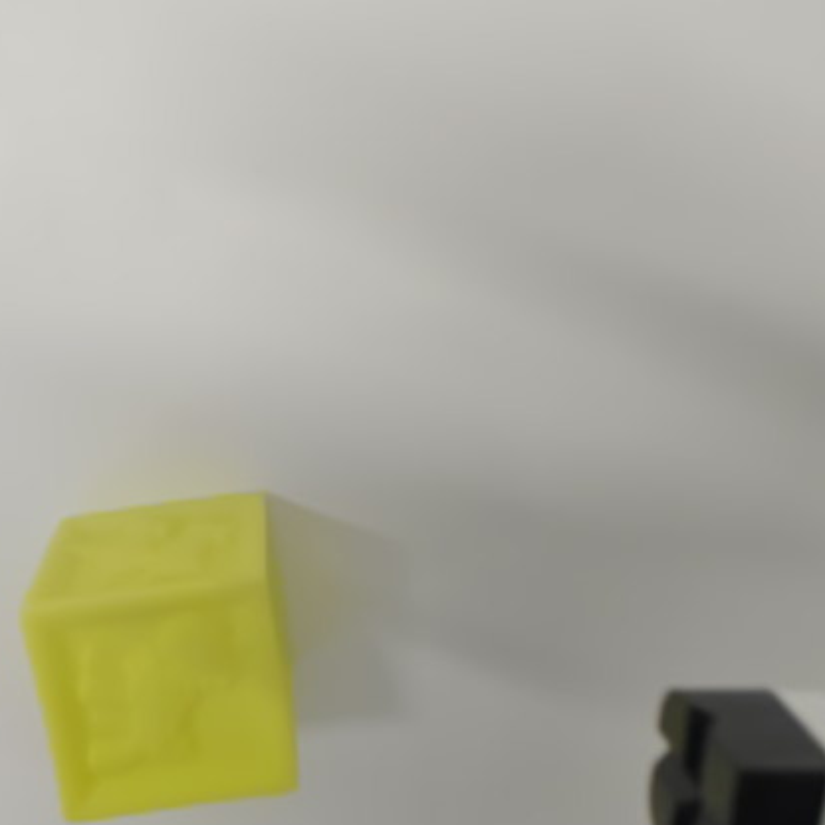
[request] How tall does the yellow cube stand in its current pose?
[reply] 5 cm.
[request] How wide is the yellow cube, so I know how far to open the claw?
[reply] 6 cm.
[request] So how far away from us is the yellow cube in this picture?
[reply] 22 cm.
